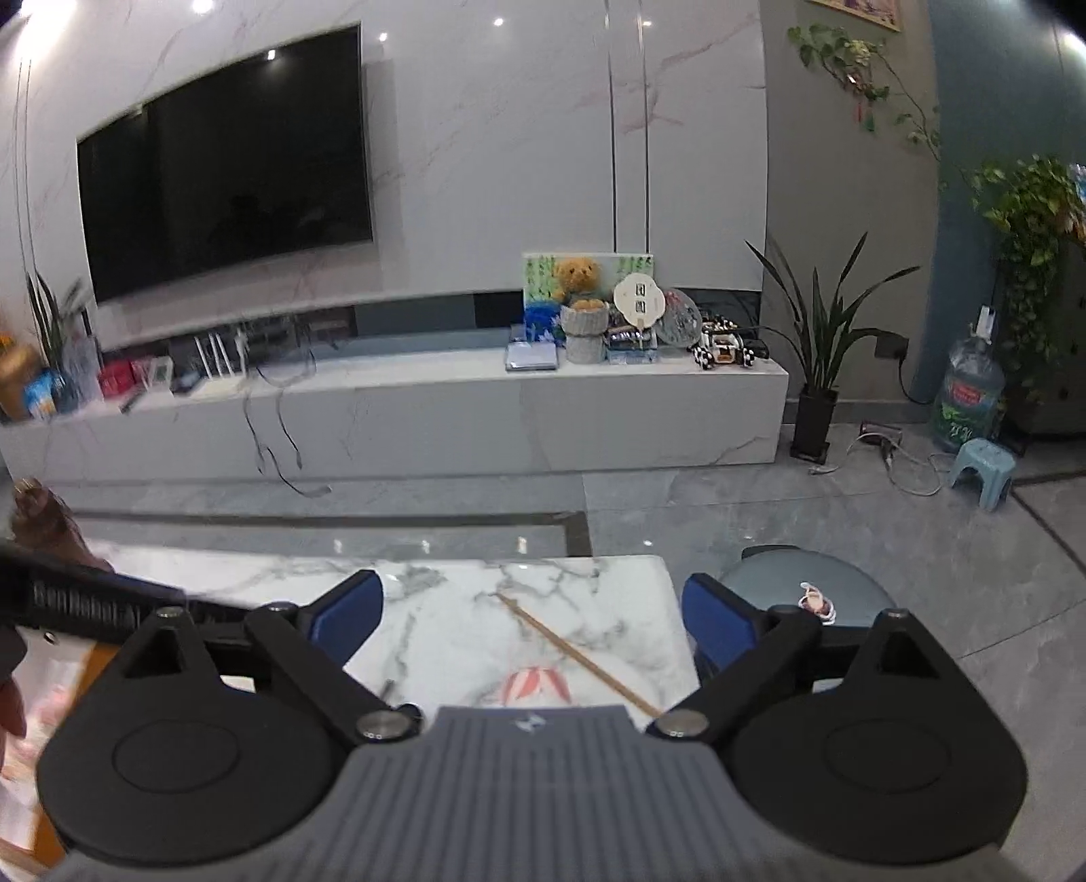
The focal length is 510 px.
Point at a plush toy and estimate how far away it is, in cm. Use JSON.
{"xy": [578, 273], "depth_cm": 136.1}
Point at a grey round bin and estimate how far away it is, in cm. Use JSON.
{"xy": [767, 577], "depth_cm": 52.1}
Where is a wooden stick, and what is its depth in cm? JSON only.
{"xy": [556, 641], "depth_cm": 46.3}
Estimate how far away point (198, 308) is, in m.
1.471
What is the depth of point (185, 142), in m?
1.089
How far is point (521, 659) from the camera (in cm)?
44.8
